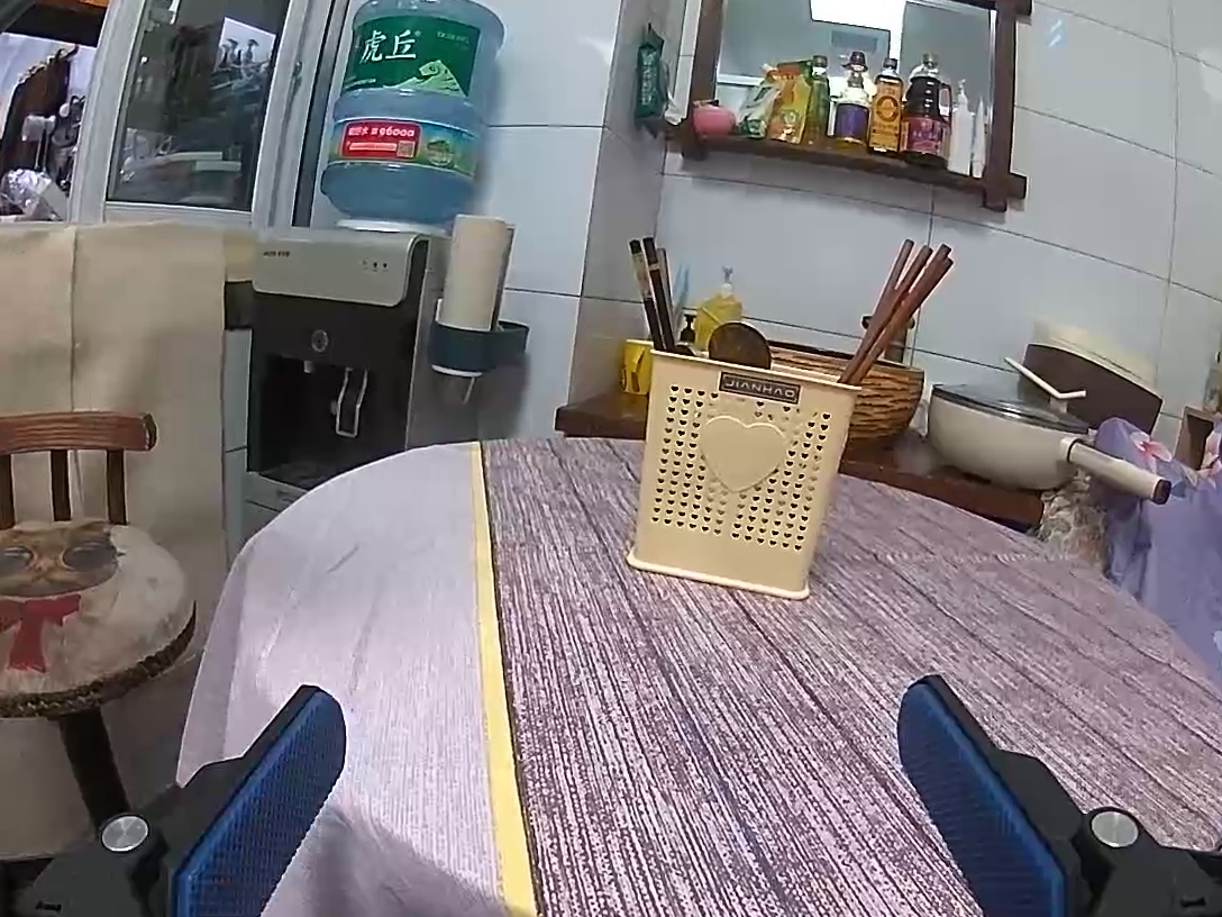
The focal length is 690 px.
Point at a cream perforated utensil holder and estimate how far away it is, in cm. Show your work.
Location: (741, 448)
Endpoints: (644, 456), (830, 492)
Apparent span = sqrt((830 - 644)**2 + (492 - 456)**2) = 189 px
Actual span ~ 12.8 cm
Distance from the camera = focal length * actual span / apparent span = 690 * 12.8 / 189 = 46.7 cm
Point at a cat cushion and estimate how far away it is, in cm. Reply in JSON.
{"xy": [36, 610], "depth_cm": 43.1}
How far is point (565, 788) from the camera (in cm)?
25.6
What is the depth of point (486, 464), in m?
0.686
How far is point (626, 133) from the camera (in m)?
1.134
